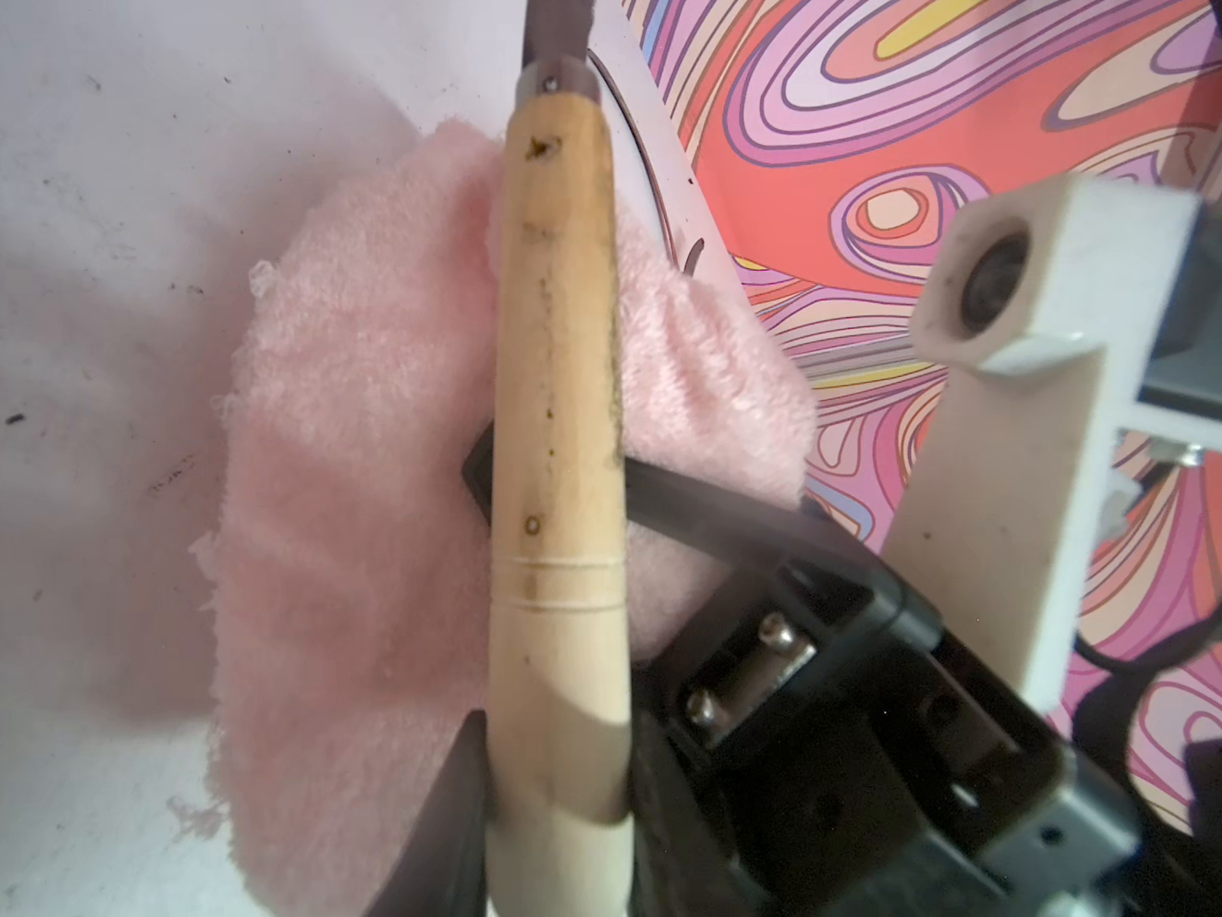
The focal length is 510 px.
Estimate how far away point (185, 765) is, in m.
0.119
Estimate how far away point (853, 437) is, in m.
0.806
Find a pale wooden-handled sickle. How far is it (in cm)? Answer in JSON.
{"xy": [558, 832], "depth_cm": 6.9}
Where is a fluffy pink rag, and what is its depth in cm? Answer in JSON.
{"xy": [396, 291], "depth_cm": 11.1}
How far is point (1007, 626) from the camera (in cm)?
9.3
